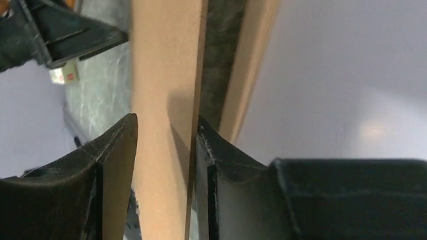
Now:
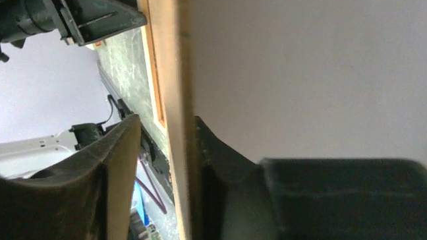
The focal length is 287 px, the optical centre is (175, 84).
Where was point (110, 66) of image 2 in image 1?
[80, 104]
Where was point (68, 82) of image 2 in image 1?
[25, 125]
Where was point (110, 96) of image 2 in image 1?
[76, 139]
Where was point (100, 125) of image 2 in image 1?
hidden
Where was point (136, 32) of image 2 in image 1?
[125, 52]
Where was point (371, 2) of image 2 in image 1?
out of view
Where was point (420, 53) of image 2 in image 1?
out of view
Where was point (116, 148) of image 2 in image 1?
on the gripper
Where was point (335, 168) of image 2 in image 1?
on the gripper
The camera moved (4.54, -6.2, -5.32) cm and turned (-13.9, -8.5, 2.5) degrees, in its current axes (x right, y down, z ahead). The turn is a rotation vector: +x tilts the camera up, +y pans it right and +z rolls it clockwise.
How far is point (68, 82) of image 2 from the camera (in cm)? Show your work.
Match in image 1: (25, 125)
Lens distortion: small
Without the rotation = (25, 125) rotated by (13.9, 8.5, -2.5) degrees = (77, 60)
Disparity in y = 60 - 82 = -22 px
Pixels from centre = 60 - 84 = -24 px
Depth = (focal length * move down - pixels from centre * move ahead) / disparity = (287 * (-6.2) - (-24) * (-5.32)) / (-22) = (-1779.4 - 127.68) / (-22) = -1907.08 / (-22) = 86.7 cm
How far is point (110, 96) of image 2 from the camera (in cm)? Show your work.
Match in image 1: (76, 139)
Lens distortion: small
Without the rotation = (76, 139) rotated by (13.9, 8.5, -2.5) degrees = (124, 71)
Disparity in y = 71 - 96 = -25 px
Pixels from centre = 71 - 84 = -13 px
Depth = (focal length * move down - pixels from centre * move ahead) / disparity = (287 * (-6.2) - (-13) * (-5.32)) / (-25) = (-1779.4 - 69.16) / (-25) = -1848.56 / (-25) = 73.9 cm
